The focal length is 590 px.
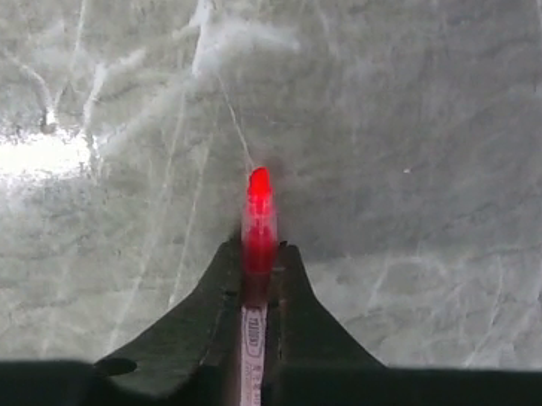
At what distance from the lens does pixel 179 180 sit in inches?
5.52

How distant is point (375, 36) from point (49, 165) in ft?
0.261

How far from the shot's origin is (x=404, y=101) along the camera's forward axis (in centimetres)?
13.5

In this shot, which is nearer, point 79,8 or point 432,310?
point 79,8

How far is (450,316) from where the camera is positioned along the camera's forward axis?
0.556 ft

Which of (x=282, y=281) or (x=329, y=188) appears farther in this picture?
(x=329, y=188)

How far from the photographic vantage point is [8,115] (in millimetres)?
129

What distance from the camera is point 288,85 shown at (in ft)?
0.430

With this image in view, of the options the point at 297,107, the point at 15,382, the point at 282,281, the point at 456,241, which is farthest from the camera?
the point at 456,241

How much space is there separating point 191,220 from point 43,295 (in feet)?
0.146

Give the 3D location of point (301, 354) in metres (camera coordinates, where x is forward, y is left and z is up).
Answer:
(0.080, -0.004, -0.020)

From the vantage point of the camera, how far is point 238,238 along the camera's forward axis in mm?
149

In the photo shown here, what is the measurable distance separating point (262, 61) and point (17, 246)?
7.6 cm

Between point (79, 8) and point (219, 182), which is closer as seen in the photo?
point (79, 8)

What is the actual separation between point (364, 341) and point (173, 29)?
103 mm

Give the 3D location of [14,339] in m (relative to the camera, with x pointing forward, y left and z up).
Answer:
(0.160, 0.069, -0.037)

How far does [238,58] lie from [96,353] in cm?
9.2

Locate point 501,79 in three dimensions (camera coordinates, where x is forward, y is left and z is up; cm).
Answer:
(13.5, -5.4, 2.9)

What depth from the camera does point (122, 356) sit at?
0.260 feet

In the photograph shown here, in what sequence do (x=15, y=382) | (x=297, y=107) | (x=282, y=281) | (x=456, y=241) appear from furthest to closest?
(x=456, y=241), (x=297, y=107), (x=282, y=281), (x=15, y=382)

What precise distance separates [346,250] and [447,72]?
0.171 ft

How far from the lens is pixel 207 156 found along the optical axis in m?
0.138

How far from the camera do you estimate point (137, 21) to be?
121 millimetres
